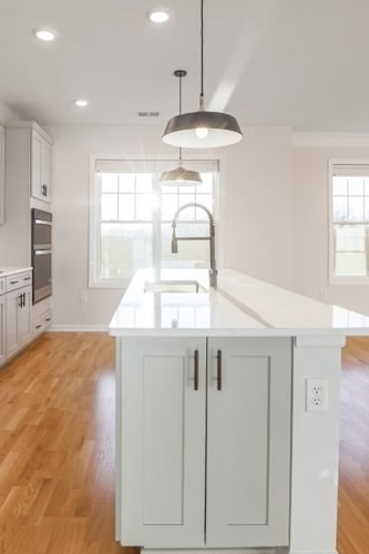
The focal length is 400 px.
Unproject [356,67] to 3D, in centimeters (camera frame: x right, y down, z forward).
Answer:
(154, -189, 359)

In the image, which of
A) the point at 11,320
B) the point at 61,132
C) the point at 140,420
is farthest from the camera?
the point at 61,132

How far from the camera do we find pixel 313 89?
4.08 m

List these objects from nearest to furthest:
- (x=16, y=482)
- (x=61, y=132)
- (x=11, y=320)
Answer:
(x=16, y=482) → (x=11, y=320) → (x=61, y=132)

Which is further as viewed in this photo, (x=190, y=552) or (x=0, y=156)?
(x=0, y=156)

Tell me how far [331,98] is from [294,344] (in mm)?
3854

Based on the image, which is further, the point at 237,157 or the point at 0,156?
the point at 237,157

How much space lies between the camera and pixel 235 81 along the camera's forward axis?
3759 mm

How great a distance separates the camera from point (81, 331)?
522 cm

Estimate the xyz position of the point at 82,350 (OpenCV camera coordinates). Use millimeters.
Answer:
(-1119, 789, 4393)

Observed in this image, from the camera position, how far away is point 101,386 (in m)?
3.35

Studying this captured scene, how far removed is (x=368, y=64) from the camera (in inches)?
140

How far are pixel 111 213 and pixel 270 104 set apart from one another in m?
2.38

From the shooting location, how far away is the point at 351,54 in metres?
3.33

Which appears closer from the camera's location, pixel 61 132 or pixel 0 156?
pixel 0 156

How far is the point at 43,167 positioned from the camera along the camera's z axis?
4704 mm

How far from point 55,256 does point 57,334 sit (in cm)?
100

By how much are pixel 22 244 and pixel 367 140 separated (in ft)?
16.2

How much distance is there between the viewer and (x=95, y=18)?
255 cm

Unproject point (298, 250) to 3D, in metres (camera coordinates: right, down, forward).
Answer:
(1.62, -0.40, 5.92)

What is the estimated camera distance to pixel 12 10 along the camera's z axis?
94.4 inches

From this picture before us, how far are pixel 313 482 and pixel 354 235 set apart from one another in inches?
203

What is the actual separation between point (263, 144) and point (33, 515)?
4.82m
